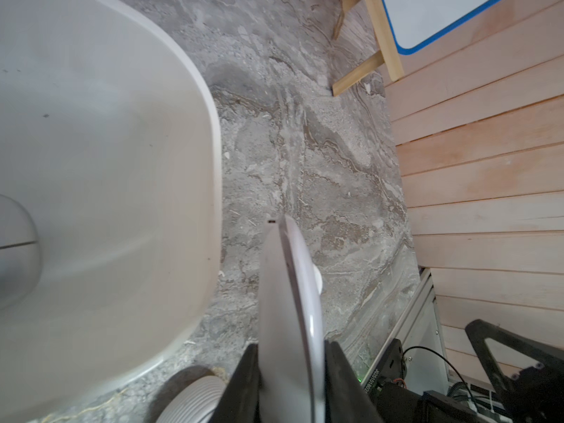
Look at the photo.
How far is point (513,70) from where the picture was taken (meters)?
About 0.370 meters from the camera.

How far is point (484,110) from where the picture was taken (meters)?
About 0.407 meters from the camera.

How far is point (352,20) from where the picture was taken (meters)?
About 0.386 meters from the camera.

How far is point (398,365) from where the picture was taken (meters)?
About 0.394 meters from the camera.

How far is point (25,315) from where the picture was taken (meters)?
About 0.133 meters from the camera.

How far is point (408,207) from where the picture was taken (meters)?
About 0.544 meters from the camera.

